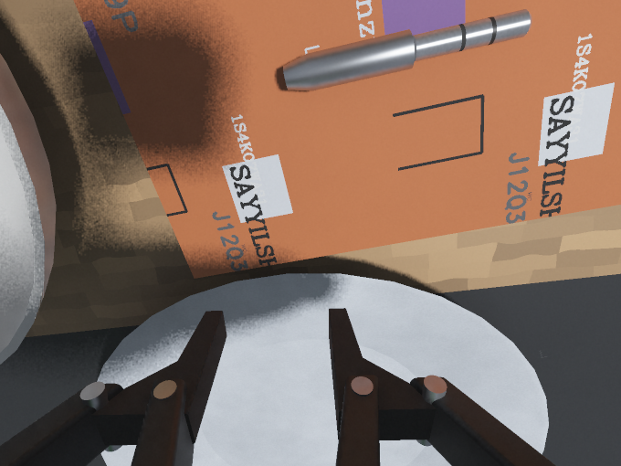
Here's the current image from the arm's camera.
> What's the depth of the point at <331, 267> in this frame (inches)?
6.1 in.
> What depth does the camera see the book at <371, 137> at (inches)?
4.2 in.
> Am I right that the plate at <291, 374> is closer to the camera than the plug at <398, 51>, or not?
No.
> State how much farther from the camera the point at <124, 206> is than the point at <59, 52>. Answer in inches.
1.0 in.
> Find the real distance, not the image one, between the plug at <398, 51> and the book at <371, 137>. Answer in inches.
1.0 in.
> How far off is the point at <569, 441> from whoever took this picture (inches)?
8.3 in.
